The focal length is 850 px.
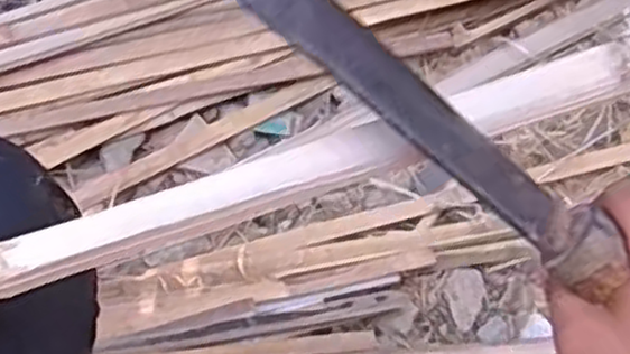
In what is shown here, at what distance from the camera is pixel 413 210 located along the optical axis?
0.867 metres

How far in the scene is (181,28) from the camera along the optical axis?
92.6 cm

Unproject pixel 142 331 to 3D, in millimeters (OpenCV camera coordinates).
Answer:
(-161, 145, 796)

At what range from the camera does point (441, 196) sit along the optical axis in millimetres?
870

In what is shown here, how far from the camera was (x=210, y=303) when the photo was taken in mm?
813

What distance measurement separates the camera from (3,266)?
35.4 centimetres

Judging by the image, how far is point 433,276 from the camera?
843 mm

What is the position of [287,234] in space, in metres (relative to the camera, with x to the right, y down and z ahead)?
(-0.027, 0.059, 0.857)

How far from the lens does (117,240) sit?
1.143 ft

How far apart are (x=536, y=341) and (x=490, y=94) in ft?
1.678

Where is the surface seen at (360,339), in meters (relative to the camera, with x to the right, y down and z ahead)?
(0.043, 0.155, 0.800)

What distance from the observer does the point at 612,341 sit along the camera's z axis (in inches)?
12.15

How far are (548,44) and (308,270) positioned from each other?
394 mm

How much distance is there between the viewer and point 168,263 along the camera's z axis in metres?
0.832
